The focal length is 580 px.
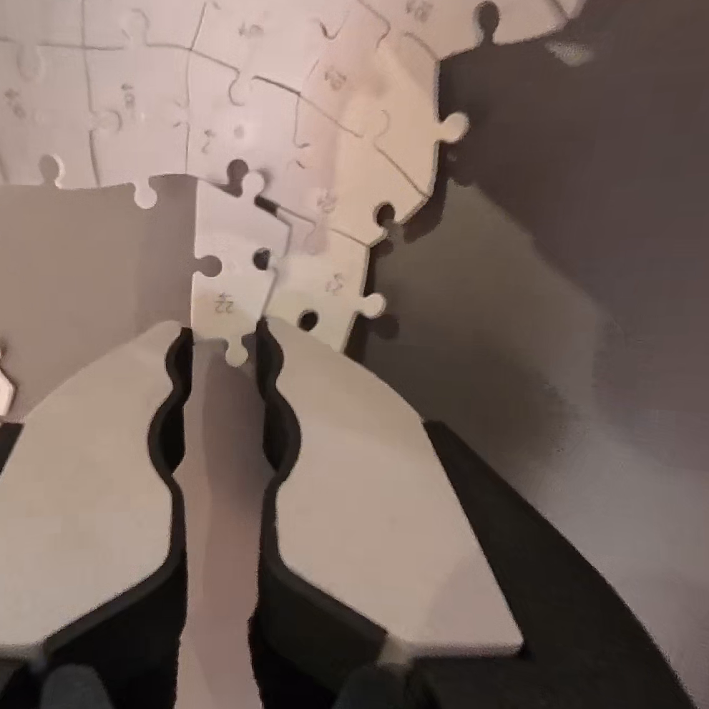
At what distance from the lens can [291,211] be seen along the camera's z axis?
141mm

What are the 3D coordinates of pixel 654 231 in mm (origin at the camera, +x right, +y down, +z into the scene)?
(56, -24, 131)

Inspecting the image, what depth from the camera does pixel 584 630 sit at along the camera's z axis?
0.070 m

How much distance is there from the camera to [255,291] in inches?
5.60

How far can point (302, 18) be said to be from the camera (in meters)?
0.125

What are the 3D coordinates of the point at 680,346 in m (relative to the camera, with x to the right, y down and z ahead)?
(0.061, -0.001, 0.131)

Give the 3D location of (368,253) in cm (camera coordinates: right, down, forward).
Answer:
(0.1, -2.4, 14.3)

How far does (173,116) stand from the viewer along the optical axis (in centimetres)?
13.0

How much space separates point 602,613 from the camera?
0.238 feet

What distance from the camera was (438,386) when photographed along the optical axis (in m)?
0.142

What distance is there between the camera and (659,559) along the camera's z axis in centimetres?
13.4

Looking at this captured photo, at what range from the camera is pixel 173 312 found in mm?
157
